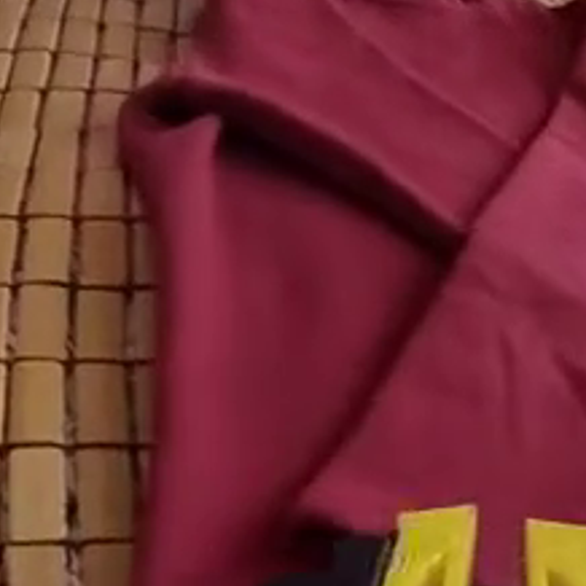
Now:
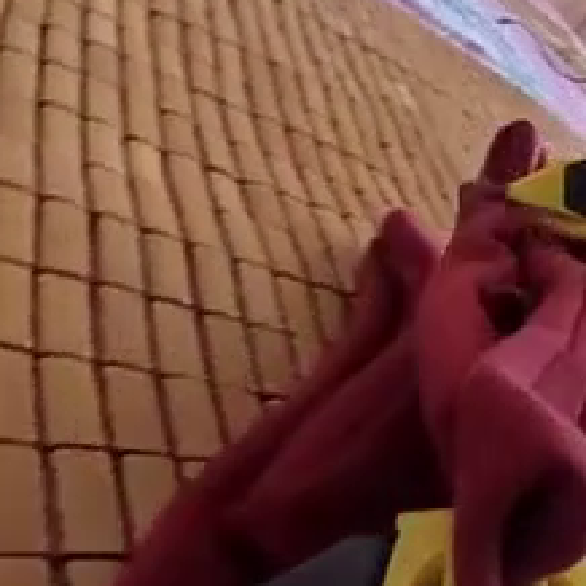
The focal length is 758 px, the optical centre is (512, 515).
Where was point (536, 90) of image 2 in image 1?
out of view
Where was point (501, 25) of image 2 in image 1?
out of view
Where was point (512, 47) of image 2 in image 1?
out of view
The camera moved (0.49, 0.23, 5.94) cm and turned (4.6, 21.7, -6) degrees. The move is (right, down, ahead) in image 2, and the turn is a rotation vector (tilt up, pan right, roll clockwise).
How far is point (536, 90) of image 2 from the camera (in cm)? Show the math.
In image 1: out of view, so can't triangulate
Depth by eye ≈ 92.2 cm
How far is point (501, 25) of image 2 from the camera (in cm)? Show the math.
In image 1: out of view, so can't triangulate
Depth by eye ≈ 102.6 cm
